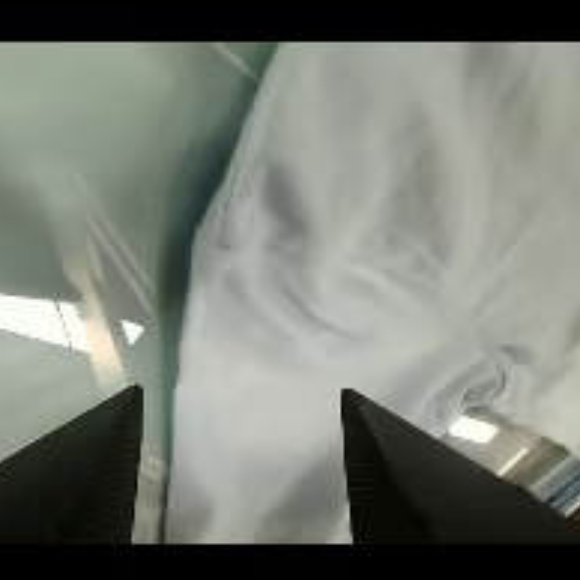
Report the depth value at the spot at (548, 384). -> Somewhere near 0.468 m.
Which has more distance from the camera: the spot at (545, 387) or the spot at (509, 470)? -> The spot at (509, 470) is more distant.
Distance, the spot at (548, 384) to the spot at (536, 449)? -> Roughly 0.115 m in a straight line.
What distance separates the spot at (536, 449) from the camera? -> About 0.561 m.
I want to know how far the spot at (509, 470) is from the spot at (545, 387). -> About 0.123 m apart.
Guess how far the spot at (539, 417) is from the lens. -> Depth: 0.503 m.
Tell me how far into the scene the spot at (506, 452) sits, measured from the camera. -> Roughly 0.517 m.
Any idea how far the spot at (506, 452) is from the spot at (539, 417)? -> Close to 0.036 m.
